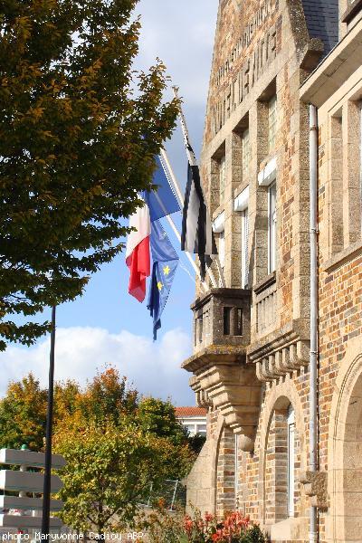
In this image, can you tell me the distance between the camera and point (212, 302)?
18156 millimetres

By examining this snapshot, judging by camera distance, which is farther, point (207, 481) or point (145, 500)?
point (145, 500)

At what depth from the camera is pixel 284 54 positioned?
17172mm

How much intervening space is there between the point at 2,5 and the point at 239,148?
29.4 ft

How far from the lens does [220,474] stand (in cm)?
2070

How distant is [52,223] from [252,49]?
8.67 metres

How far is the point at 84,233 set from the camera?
41.1 feet

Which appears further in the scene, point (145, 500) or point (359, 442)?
point (145, 500)

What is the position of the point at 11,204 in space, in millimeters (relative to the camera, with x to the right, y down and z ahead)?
(-1818, -713, 11586)

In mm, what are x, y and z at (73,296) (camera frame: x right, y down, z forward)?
(-1255, 291, 12656)

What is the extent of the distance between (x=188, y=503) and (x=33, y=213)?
12.1 metres

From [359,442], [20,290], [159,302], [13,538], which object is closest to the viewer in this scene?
[20,290]

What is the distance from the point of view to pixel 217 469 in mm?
20922

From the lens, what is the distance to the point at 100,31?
1316cm

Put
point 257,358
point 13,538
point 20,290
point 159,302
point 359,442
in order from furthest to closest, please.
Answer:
point 13,538, point 159,302, point 257,358, point 359,442, point 20,290

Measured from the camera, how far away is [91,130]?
12.0 meters

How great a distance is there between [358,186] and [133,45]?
367 centimetres

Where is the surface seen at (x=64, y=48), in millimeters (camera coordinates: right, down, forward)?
(-1362, -2612, 12664)

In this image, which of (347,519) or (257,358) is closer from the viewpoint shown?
(347,519)

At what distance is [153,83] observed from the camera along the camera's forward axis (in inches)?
523

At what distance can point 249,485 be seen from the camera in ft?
60.7

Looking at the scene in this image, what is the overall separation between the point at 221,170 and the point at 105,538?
11.8 metres

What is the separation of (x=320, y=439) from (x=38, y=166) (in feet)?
19.5
